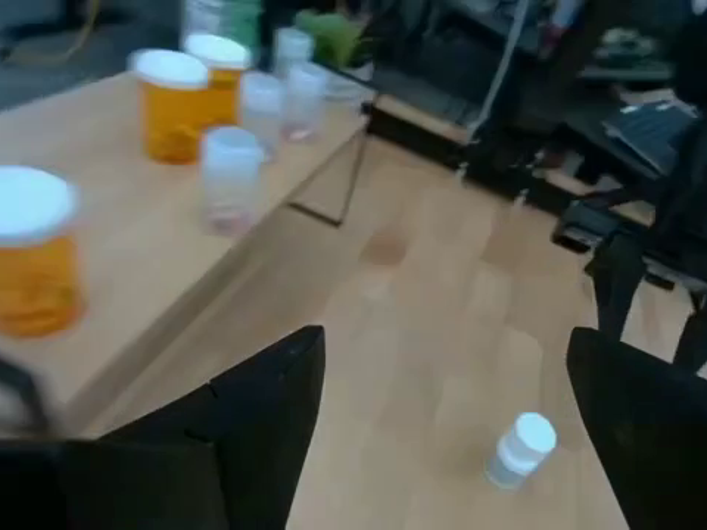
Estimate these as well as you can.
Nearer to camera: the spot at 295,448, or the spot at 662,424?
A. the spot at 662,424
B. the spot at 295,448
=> A
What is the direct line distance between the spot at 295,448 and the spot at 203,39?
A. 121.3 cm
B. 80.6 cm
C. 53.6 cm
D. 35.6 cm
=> D
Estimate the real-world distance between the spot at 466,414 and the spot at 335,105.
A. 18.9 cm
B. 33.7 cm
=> B
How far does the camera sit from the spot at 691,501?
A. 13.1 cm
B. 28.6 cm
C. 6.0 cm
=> C
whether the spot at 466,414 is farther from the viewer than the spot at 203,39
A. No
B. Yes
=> B
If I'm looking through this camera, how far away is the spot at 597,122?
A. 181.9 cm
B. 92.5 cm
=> B
